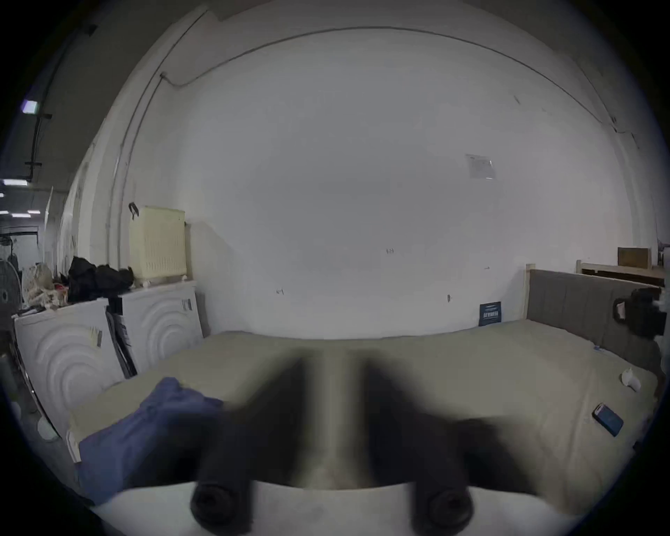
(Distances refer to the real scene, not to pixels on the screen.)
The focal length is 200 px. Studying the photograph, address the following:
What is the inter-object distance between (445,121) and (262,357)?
1752 millimetres

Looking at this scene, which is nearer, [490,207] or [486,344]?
[486,344]

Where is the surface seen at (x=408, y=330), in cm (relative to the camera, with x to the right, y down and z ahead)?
(41.9, 35.4, 105.5)

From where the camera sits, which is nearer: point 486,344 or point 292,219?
point 486,344

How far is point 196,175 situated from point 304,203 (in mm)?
977

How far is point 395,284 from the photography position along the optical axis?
3.462ft

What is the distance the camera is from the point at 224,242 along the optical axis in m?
1.182

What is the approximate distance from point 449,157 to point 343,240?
84.5cm

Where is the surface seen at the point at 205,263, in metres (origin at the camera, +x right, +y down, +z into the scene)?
(-0.925, -0.039, 1.216)

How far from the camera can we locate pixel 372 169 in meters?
1.031

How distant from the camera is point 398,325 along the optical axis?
1062 mm

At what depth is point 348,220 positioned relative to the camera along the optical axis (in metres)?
1.069

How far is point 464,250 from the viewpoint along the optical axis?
0.989 meters

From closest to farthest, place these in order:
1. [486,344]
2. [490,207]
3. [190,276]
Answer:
[486,344] → [490,207] → [190,276]

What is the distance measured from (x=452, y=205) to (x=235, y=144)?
4.917 feet

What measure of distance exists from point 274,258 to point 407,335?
35.59 inches

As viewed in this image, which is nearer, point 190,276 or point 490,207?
point 490,207

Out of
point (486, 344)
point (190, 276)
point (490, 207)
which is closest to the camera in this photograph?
point (486, 344)

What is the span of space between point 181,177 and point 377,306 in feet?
5.938

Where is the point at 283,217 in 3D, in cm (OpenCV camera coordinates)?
(-30.3, -30.4, 111.6)

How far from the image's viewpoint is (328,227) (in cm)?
108.6

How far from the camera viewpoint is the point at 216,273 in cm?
120.7

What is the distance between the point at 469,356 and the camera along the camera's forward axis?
2.149 ft
